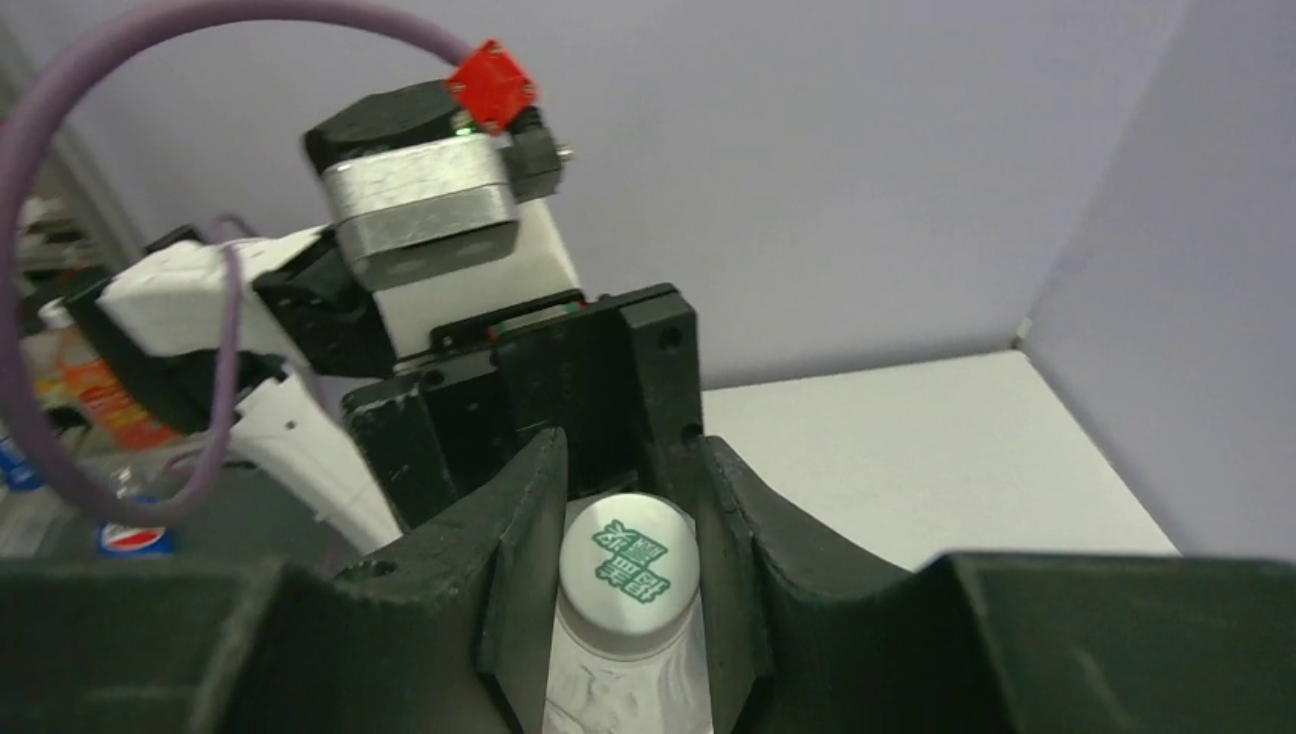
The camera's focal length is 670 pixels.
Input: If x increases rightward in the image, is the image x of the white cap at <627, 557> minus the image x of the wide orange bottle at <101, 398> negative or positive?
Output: positive
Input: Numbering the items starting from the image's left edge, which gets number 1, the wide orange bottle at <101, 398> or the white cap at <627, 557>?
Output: the wide orange bottle
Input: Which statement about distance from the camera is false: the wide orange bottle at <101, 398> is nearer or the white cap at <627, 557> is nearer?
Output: the wide orange bottle is nearer
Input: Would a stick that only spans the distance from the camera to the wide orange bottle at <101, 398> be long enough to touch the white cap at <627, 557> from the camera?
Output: yes
